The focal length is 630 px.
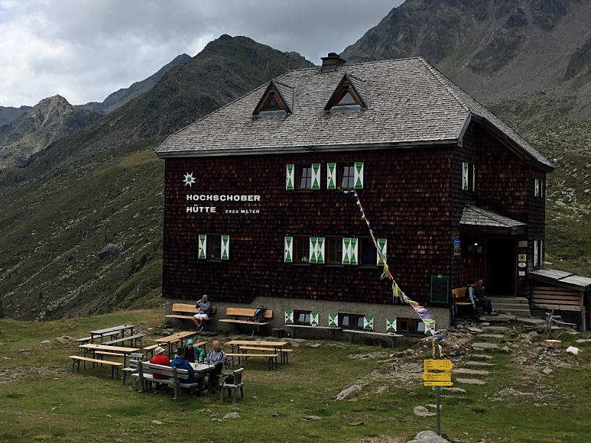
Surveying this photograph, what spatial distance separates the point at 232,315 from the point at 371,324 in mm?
6783

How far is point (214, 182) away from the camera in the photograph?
3109cm

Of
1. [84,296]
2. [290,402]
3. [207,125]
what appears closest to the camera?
[290,402]

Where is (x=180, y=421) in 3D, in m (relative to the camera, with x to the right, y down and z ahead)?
(-2.88, 4.99, 15.50)

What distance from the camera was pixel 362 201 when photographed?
2778 centimetres

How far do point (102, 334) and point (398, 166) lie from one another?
46.1 ft

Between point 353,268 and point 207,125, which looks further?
point 207,125

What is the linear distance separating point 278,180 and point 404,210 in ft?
20.2

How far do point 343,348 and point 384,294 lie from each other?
3.00 metres

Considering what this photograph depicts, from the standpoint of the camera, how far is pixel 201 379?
60.0 ft

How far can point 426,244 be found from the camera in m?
26.5

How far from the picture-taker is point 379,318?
89.4ft

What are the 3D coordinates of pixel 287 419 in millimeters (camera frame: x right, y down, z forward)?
(-198, 5049, 15899)

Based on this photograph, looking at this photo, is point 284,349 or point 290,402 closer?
point 290,402

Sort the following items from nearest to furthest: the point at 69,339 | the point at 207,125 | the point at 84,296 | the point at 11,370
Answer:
the point at 11,370, the point at 69,339, the point at 207,125, the point at 84,296

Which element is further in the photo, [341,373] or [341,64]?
[341,64]

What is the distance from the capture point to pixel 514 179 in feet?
98.2

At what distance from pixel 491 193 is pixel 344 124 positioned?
7.79 m

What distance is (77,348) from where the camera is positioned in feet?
83.2

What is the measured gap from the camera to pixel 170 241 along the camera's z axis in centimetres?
3202

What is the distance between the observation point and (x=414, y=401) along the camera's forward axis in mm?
17918

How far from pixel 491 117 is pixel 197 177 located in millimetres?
14940

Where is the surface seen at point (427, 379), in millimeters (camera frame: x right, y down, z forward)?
(2782, 3361, 13316)
